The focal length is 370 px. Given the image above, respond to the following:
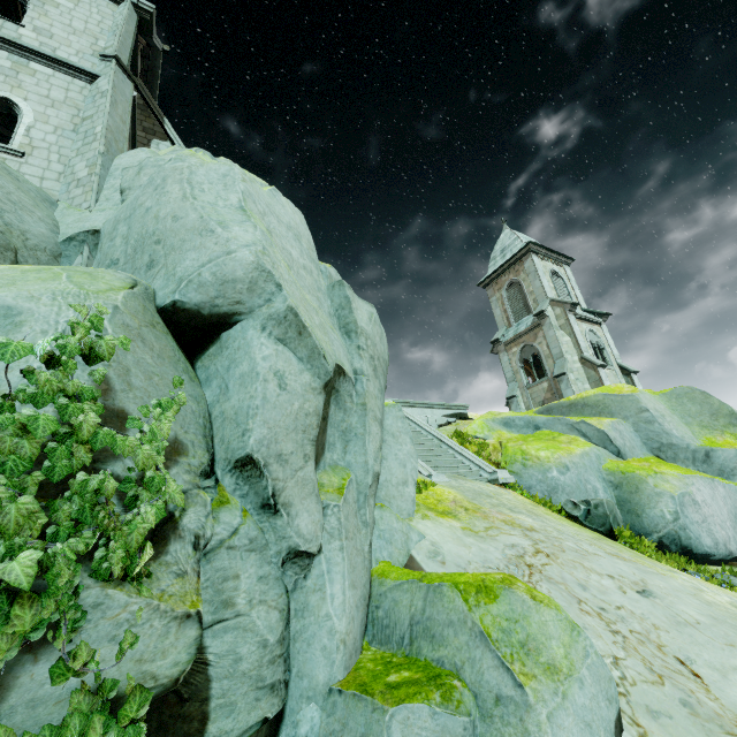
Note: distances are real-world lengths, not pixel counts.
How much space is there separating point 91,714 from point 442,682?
303 centimetres

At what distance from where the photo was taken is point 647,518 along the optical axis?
38.0ft

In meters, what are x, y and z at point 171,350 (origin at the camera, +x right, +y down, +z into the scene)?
(-2.15, -0.19, 4.00)

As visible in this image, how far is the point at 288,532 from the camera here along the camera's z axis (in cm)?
395

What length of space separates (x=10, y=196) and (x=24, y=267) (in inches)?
255

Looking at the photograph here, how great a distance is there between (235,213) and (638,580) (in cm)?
856

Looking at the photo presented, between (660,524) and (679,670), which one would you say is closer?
(679,670)

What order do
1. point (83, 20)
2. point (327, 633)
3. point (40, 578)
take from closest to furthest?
point (40, 578), point (327, 633), point (83, 20)

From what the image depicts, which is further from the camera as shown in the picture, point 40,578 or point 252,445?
point 252,445

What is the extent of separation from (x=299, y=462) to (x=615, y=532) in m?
8.98

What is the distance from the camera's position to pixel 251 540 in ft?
12.1

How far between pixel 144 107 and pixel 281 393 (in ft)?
64.1

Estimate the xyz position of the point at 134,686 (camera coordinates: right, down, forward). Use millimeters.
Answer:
(-1394, 1894, 2191)

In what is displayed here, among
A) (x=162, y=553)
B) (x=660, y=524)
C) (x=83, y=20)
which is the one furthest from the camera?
(x=83, y=20)

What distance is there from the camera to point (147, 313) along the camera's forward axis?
389cm

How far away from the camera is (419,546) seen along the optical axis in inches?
239

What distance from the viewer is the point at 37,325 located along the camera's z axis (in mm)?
2777

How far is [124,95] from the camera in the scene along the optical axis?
12094mm

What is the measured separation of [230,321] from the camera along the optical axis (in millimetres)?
4363

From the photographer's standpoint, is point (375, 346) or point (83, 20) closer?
point (375, 346)

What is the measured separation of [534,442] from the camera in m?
14.7

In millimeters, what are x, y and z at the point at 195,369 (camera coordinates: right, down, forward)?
(-2098, 7, 4461)

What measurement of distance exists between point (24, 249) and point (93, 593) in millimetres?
8606
